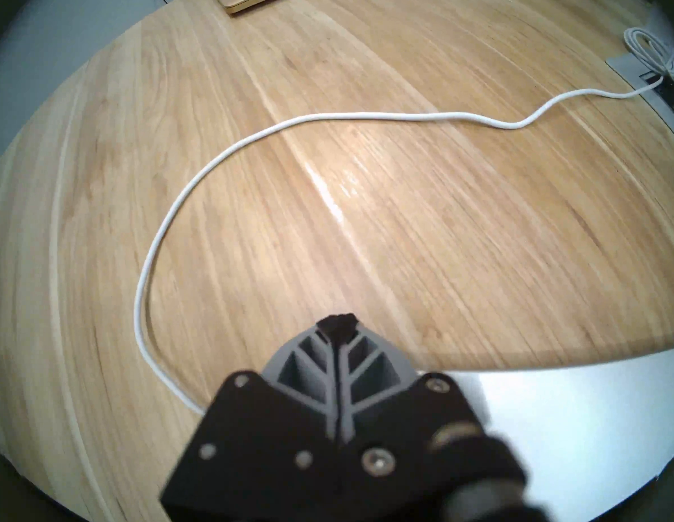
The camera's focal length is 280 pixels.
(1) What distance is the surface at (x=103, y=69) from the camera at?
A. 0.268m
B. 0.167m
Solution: A
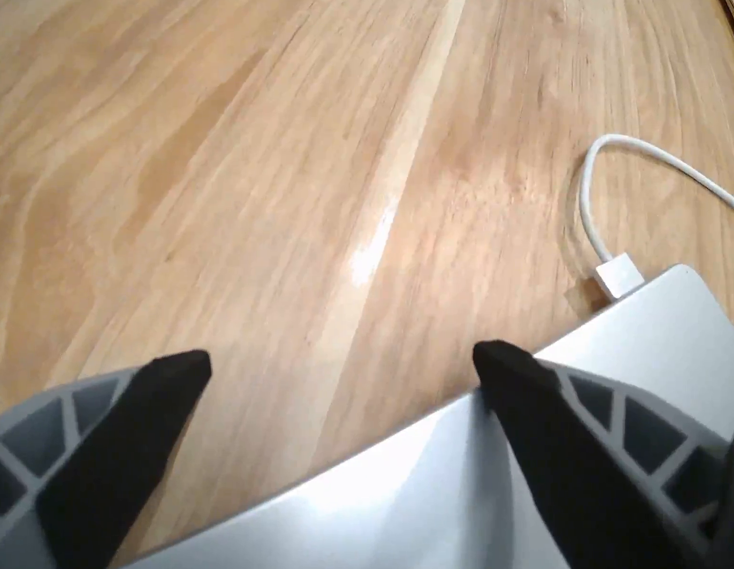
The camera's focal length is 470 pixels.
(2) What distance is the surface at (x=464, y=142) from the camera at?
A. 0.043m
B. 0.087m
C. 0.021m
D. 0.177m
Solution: D
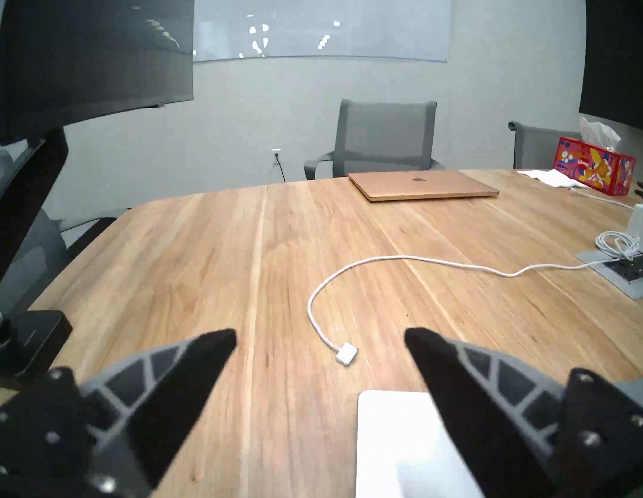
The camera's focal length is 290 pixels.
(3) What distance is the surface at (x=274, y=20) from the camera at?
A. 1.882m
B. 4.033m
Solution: A
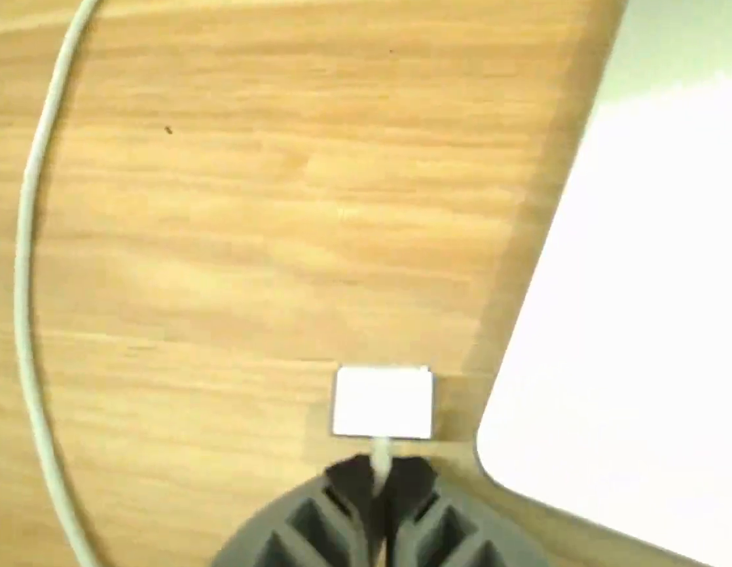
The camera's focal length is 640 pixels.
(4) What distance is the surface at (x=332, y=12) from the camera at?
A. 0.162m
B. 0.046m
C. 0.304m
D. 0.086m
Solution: A
